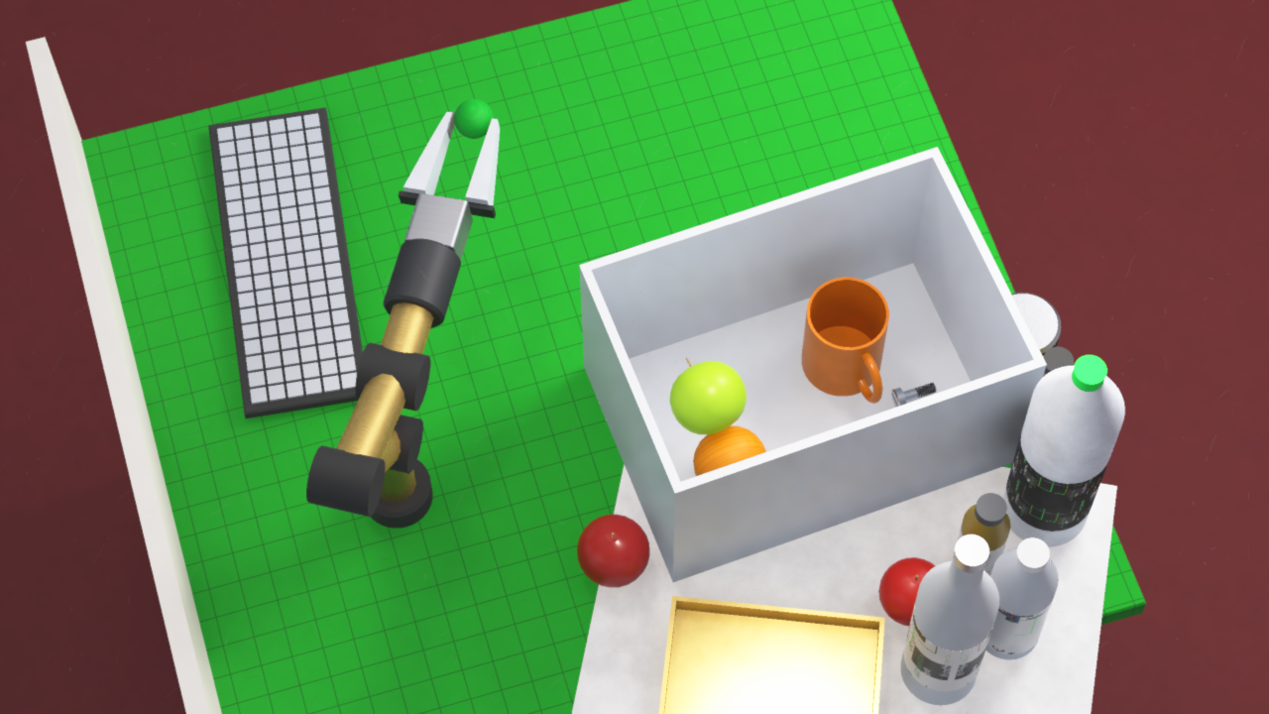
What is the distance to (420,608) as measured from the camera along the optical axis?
265.4 cm

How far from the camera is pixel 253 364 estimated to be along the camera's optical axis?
2.76m

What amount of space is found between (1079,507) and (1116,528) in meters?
1.02

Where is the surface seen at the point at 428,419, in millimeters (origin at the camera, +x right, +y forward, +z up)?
(-214, 2750, -65)

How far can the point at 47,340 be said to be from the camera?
373.8 centimetres

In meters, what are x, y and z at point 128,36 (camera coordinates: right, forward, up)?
(-0.760, 3.972, 0.481)

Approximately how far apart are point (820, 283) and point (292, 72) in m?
1.40

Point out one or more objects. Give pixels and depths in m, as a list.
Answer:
- bottle (1022, 598): 2.496 m
- keyboard (287, 262): 2.820 m

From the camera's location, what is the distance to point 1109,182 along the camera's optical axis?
384.9 centimetres

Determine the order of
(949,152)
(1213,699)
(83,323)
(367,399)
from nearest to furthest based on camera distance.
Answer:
1. (367,399)
2. (949,152)
3. (1213,699)
4. (83,323)

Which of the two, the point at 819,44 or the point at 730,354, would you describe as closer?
the point at 730,354

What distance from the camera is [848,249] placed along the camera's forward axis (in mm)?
2743

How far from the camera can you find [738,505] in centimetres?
255.1

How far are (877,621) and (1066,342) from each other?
1.21 m

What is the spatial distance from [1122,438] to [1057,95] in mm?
564

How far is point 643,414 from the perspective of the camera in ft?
8.22

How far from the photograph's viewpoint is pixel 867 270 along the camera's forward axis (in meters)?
2.80

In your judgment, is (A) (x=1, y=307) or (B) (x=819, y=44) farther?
(A) (x=1, y=307)
